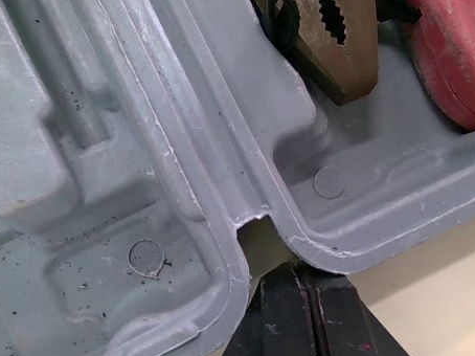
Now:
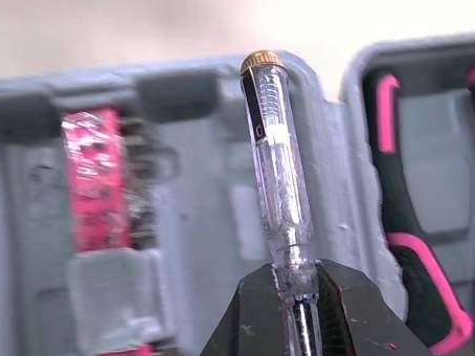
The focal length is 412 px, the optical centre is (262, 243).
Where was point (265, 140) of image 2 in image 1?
out of view
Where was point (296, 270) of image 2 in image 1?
moved
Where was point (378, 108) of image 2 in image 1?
out of view
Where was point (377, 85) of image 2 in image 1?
out of view
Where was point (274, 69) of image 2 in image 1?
out of view
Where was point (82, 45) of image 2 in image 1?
out of view
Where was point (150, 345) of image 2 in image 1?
out of view
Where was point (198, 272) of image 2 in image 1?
out of view
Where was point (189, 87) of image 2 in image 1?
out of view
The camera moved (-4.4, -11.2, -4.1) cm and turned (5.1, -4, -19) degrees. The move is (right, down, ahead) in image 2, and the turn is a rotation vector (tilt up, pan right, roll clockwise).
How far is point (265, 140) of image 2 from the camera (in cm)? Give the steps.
Match in image 1: out of view, so can't triangulate
Estimated depth ≈ 10.4 cm
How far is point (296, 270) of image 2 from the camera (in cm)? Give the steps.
Match in image 1: it moved, so can't triangulate
Estimated depth ≈ 9.4 cm
